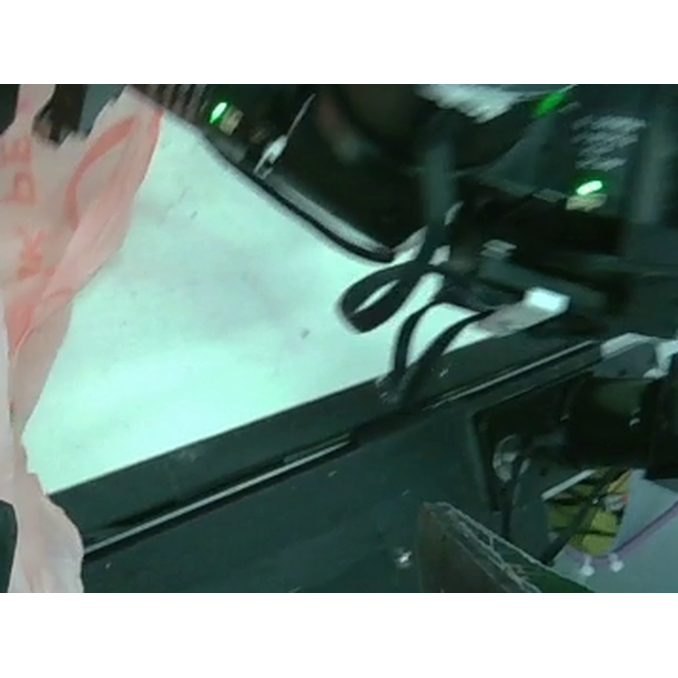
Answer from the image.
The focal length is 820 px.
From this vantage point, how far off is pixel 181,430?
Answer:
approx. 0.414 metres
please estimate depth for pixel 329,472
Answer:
approx. 0.470 metres
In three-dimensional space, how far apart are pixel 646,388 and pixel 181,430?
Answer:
approx. 0.304 metres
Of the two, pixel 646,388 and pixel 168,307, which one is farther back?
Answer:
pixel 646,388
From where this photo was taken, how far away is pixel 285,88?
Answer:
approx. 0.227 metres
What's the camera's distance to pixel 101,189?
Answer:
approx. 0.367 metres
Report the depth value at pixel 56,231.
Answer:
approx. 0.355 metres
